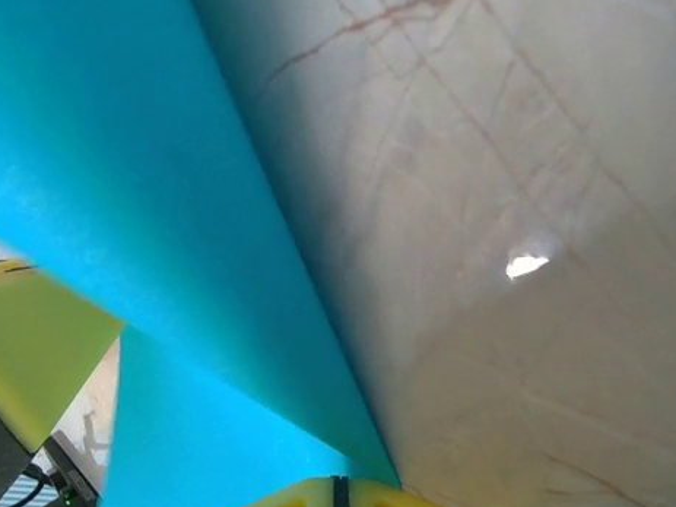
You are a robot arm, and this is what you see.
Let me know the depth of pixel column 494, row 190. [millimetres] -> 49 millimetres.
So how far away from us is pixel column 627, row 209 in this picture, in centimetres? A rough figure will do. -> 4 centimetres.
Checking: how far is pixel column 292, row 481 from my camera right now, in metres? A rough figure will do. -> 0.10 metres.
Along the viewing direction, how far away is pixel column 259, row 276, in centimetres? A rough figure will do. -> 6 centimetres.
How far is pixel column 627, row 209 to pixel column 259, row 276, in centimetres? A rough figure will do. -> 4 centimetres.
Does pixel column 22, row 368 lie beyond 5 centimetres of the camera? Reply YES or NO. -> YES.
